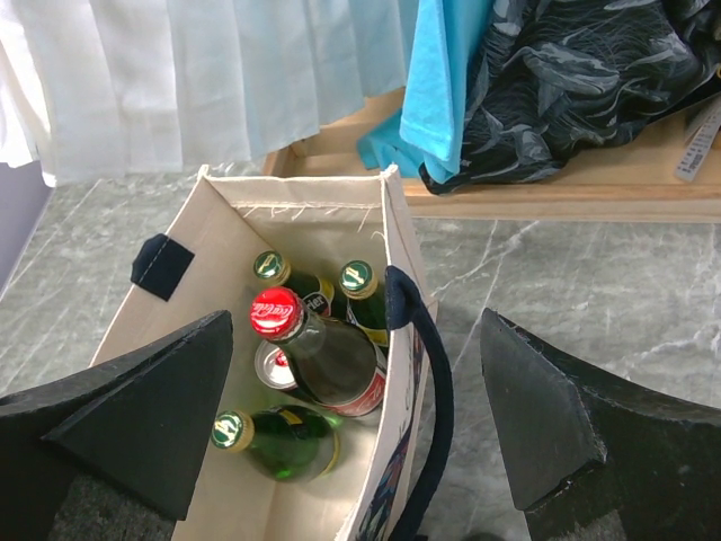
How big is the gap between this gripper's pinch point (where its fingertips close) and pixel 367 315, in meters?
0.218

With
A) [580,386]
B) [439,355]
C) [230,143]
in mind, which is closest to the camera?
[580,386]

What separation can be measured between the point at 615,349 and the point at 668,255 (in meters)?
0.124

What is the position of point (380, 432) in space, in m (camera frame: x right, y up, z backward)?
(0.005, -0.080, -0.215)

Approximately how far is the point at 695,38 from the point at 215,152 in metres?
0.475

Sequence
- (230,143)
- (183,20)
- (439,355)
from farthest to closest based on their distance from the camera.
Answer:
(230,143) > (183,20) > (439,355)

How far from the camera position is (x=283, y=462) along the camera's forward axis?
356 millimetres

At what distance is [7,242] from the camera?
71.2cm

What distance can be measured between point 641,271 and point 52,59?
1.854 ft

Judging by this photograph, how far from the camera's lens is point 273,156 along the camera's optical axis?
1.922 ft

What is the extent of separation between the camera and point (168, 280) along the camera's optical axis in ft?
0.987

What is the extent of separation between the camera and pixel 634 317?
17.76 inches

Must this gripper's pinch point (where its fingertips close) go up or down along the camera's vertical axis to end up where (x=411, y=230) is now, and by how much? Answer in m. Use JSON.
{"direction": "up", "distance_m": 0.046}

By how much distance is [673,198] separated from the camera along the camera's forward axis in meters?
0.448

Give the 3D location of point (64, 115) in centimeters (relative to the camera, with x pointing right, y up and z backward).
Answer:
(-23.8, 11.9, -34.2)

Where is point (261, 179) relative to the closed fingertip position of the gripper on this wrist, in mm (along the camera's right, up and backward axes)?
(-67, 78, -150)

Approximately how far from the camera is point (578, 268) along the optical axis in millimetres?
486

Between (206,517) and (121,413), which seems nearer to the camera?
(121,413)

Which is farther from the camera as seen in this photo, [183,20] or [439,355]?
[183,20]

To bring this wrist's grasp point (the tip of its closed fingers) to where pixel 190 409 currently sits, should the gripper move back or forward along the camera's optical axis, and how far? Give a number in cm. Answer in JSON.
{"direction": "back", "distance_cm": 3.4}

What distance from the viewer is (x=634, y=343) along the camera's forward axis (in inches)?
17.36

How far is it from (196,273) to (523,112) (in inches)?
12.11

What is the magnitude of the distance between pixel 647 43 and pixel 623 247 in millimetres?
237

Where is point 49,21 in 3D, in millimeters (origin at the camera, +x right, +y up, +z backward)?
(-222, 171, -304)

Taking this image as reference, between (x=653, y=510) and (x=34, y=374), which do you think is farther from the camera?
(x=34, y=374)

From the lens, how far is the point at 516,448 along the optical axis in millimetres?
111

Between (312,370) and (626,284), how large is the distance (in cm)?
36.9
